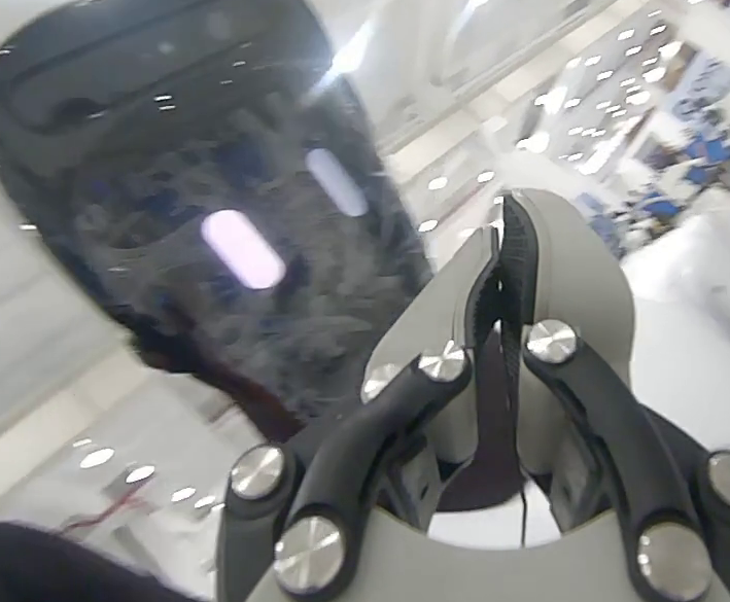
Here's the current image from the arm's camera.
How far does the camera sit from the point at 210,2? Roughly is fine.
Answer: 21 cm
How far does the camera sit from the point at 577,105? Roughly is fine.
Answer: 499 cm
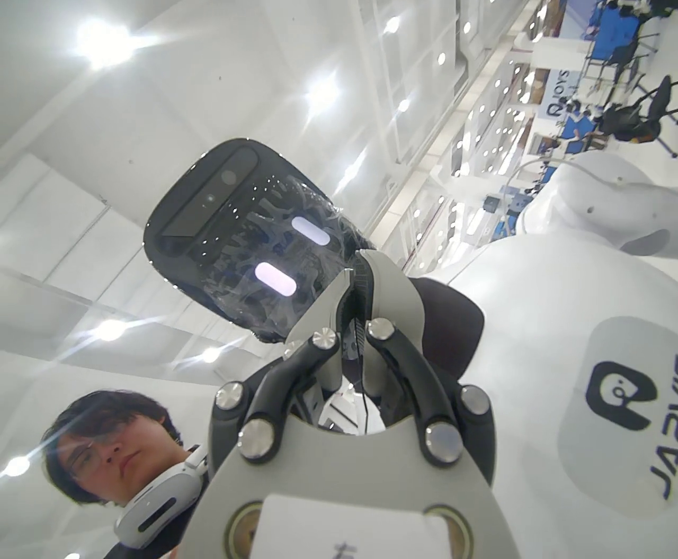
How far does the camera sit from the point at 283,50? Roughly is fine.
Answer: 282 cm
How far does the camera sit from the point at 201,256? Roughly is fine.
Answer: 21 cm
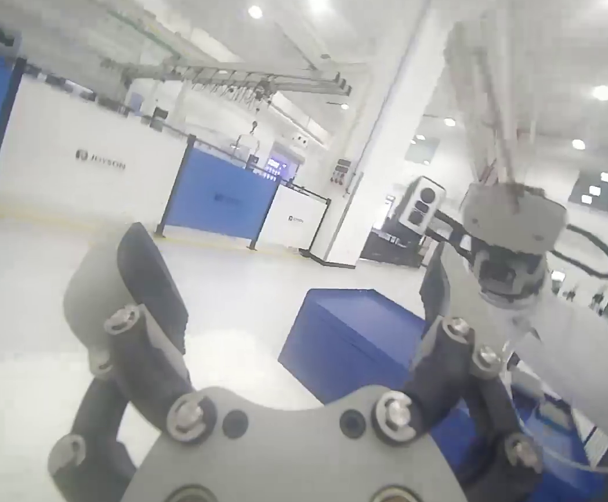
How far does the camera sit from the point at 331,346? Roughly is fine.
Answer: 68 cm
How far does the camera sit from the point at 26,333? Roughly is fine.
Answer: 122 cm
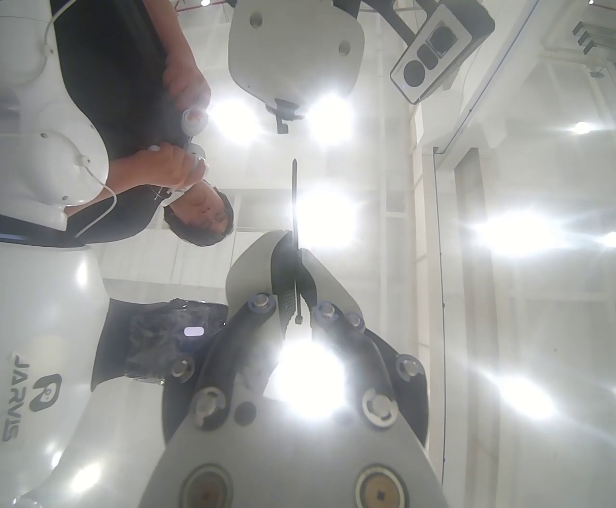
How far does the camera sit from the point at 367,284? Roughly is fine.
Answer: 473 cm
How far does the camera sit from the point at 46,285? Roughly is fine.
Answer: 21 cm
